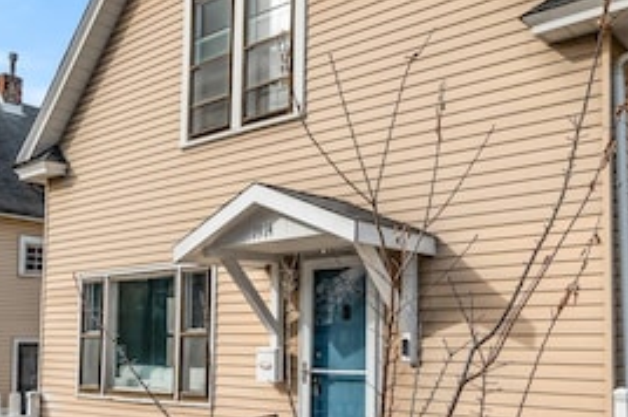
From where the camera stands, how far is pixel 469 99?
6063mm

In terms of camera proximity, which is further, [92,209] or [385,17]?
[92,209]

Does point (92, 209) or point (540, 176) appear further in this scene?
point (92, 209)

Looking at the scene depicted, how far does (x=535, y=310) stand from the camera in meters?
5.54

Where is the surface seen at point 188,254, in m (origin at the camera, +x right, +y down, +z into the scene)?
(-1.07, 0.39, 6.82)

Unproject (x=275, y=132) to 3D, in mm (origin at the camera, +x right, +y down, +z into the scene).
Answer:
(-362, -727, 7458)

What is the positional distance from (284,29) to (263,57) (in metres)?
0.36

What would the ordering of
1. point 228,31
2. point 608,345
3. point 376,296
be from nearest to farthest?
point 608,345
point 376,296
point 228,31

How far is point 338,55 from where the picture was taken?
700cm

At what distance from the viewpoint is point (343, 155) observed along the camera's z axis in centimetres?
680

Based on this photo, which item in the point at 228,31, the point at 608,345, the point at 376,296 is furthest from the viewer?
the point at 228,31

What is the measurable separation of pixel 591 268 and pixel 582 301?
232 millimetres

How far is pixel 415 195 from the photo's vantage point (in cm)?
626

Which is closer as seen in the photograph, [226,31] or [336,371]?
[336,371]

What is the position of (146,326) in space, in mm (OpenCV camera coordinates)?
(-1808, 1275, 8610)

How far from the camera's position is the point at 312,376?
22.8 ft

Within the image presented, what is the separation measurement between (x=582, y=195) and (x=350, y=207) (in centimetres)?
172

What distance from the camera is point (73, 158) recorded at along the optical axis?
9736 mm

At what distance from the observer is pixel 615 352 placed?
5226 mm

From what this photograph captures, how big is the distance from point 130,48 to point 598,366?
6.42m

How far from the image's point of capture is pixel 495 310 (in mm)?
5701

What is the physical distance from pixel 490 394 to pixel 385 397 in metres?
3.25

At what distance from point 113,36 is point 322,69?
3.48 metres
